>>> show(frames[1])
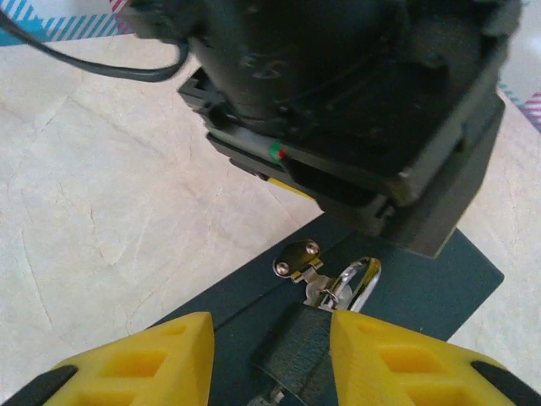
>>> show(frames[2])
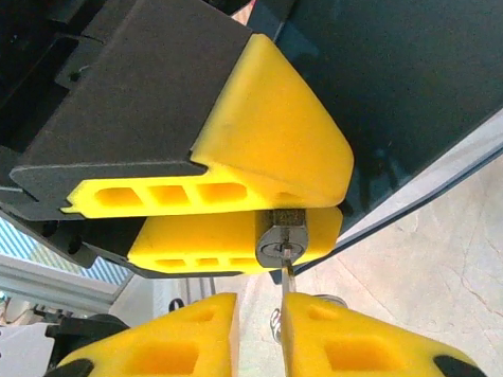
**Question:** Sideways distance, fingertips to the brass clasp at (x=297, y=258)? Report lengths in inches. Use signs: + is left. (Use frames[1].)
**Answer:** -0.5

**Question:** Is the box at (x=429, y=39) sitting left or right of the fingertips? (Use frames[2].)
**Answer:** right

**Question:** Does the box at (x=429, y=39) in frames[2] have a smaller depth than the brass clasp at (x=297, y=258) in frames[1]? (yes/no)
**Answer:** yes

